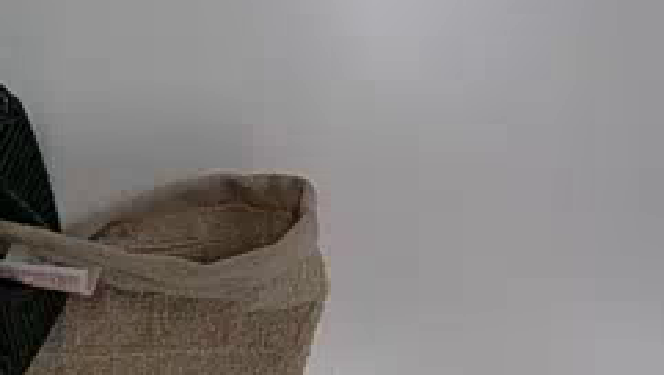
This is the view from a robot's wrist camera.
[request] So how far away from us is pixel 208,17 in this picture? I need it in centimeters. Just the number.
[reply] 19.5
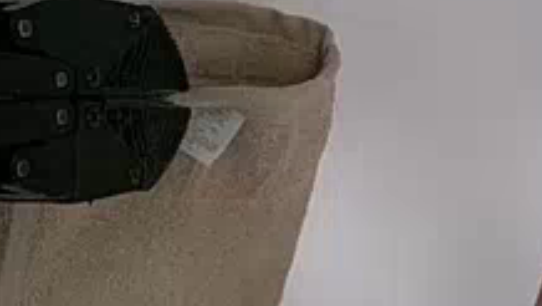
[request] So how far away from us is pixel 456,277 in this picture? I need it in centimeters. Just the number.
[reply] 49.5
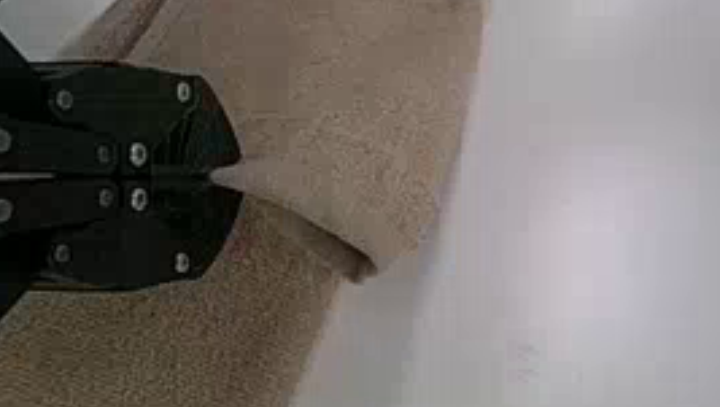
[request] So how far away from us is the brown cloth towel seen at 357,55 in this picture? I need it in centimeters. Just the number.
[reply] 34.1
